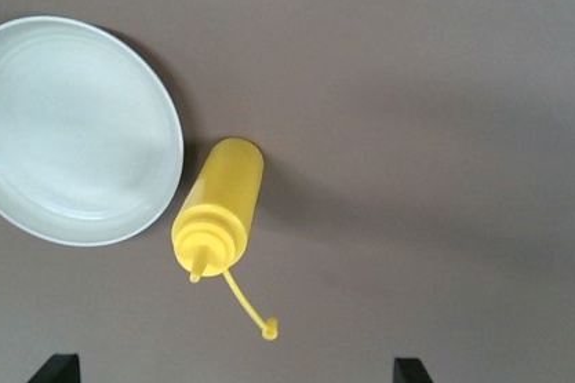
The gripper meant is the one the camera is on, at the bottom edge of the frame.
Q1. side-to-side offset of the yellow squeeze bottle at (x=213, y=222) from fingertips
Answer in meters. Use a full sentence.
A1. The lateral move that lines the hand up with the yellow squeeze bottle at (x=213, y=222) is 0.026 m left.

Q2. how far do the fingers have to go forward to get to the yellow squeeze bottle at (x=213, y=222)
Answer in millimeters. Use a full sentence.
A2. The forward offset of the yellow squeeze bottle at (x=213, y=222) from the gripper's fingertips along the approach axis is 159 mm.

